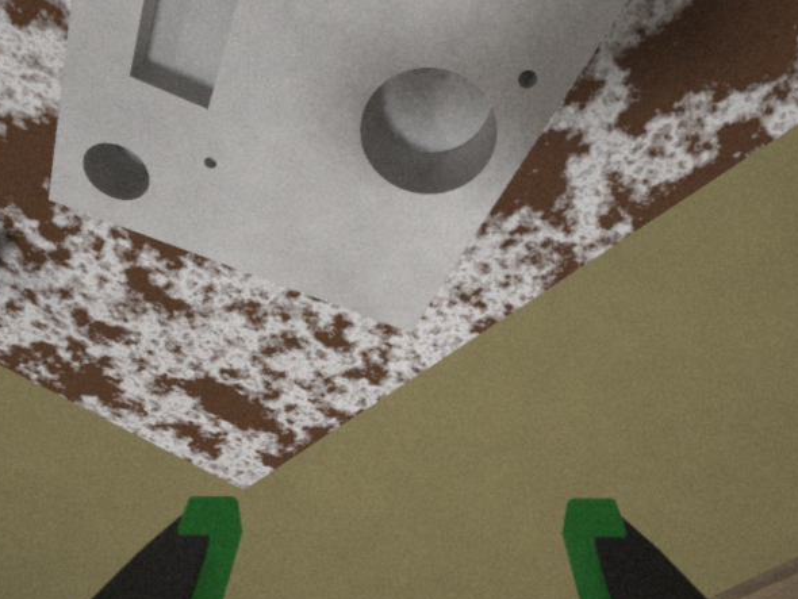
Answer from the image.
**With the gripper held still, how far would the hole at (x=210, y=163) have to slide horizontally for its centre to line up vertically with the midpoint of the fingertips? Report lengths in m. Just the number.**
0.08

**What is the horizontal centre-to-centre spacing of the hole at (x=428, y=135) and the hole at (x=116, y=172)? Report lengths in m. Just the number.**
0.12

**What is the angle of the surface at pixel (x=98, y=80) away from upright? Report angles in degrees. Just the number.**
90

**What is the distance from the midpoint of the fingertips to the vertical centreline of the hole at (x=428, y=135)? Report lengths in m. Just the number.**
0.01

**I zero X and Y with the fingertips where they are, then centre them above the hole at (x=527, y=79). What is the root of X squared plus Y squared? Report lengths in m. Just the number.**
0.05

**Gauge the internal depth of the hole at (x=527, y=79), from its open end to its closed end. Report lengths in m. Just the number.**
0.01

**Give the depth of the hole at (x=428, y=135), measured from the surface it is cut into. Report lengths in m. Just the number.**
0.03

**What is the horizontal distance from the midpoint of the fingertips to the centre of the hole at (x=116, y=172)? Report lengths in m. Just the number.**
0.11

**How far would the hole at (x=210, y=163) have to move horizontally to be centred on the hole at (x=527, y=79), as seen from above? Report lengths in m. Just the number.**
0.12

